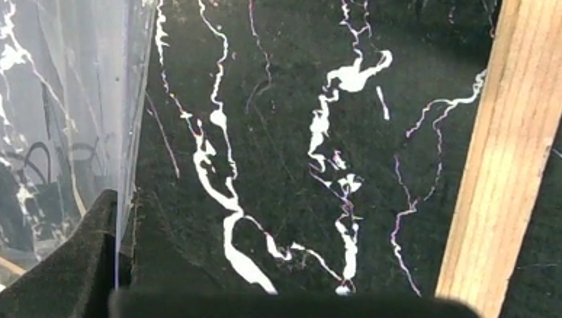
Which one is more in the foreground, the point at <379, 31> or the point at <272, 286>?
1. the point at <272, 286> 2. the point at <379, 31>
2. the point at <379, 31>
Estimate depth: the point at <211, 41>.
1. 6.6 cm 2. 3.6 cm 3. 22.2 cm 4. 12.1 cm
3. 22.2 cm
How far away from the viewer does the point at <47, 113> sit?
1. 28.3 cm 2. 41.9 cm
1. 28.3 cm
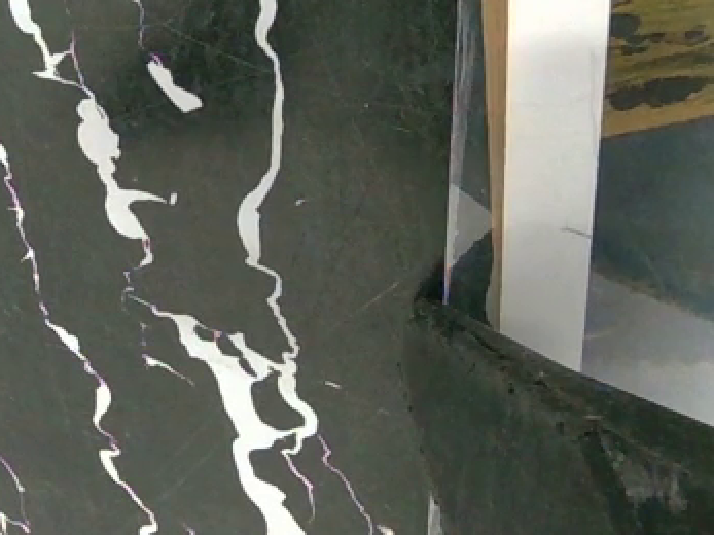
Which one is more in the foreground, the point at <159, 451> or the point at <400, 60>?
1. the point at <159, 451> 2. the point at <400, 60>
2. the point at <400, 60>
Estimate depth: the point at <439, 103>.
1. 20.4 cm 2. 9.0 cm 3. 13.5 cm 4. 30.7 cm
3. 13.5 cm
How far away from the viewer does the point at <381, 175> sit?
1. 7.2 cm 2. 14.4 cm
2. 14.4 cm
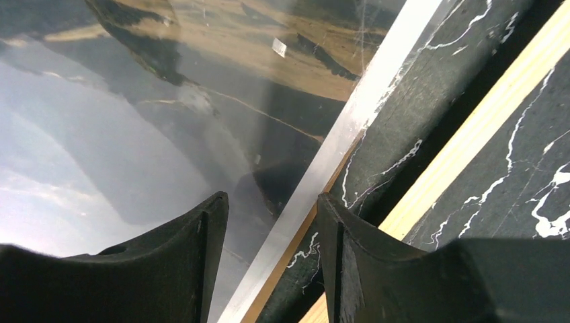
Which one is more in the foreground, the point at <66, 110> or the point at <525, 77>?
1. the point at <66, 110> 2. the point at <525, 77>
2. the point at <525, 77>
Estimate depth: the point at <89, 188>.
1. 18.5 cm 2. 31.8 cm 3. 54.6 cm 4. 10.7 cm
1. 18.5 cm
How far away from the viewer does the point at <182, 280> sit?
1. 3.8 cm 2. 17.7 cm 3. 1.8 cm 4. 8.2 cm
4. 8.2 cm
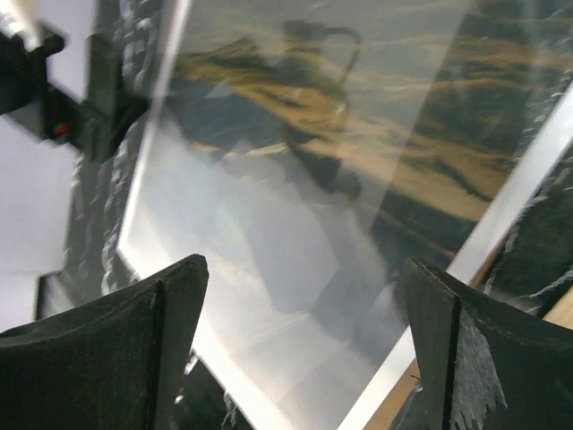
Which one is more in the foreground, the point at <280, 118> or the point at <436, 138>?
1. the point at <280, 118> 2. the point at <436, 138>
2. the point at <436, 138>
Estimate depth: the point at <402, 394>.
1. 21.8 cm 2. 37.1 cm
1. 21.8 cm
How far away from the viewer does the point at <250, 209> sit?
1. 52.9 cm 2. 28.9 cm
2. 28.9 cm
